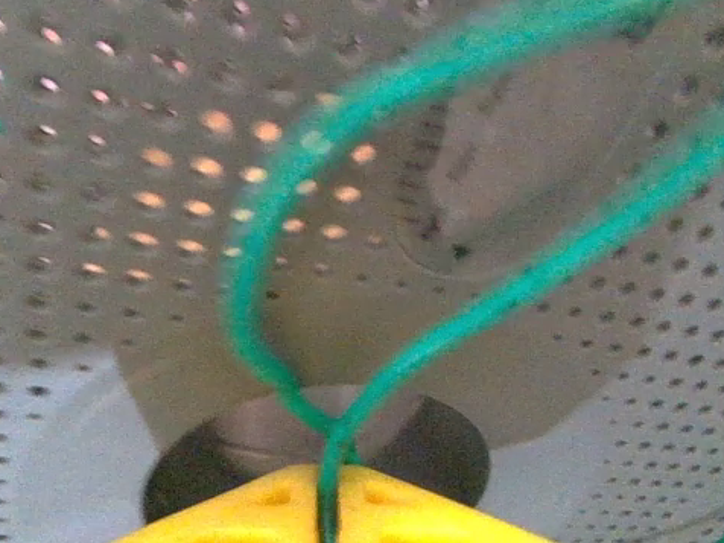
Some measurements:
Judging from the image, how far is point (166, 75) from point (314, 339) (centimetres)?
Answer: It's about 4.3 cm.
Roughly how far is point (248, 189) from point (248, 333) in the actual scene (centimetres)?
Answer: About 2.3 cm, straight-line.
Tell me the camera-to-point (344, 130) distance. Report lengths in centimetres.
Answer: Around 7.2 cm.
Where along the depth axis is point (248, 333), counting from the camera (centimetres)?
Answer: It's roughly 8.6 cm from the lens.
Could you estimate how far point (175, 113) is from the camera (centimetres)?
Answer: I'd say 6.7 cm.
